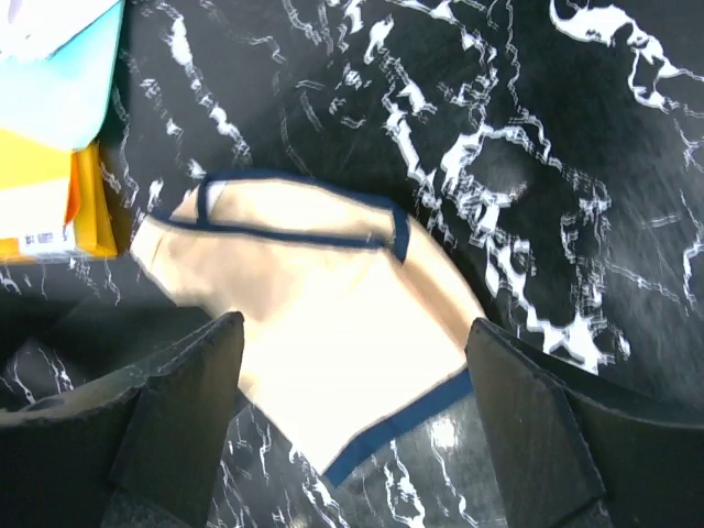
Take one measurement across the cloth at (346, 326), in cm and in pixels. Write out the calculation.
Real span ≈ 19.6 cm
Edge pixels: (222, 174), (423, 419)
Span in pixels = sqrt((423 - 222)^2 + (419 - 174)^2) = 317 px
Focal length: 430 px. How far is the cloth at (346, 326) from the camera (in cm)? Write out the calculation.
Depth = focal length * real span / span in pixels = 430 * 19.6 / 317 = 26.6 cm
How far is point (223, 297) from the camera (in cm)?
26.5
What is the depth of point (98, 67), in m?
0.296
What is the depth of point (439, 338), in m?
0.228
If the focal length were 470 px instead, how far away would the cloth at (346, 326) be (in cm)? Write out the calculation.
Depth = focal length * real span / span in pixels = 470 * 19.6 / 317 = 29.1 cm
